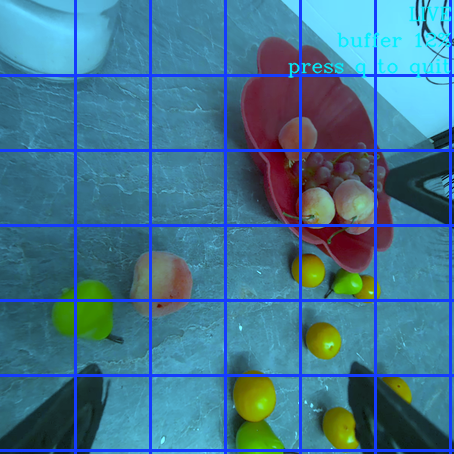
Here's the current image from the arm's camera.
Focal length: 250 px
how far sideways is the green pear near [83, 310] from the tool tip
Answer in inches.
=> left by 3.0 inches
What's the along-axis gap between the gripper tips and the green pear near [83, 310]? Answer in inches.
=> 1.8 inches
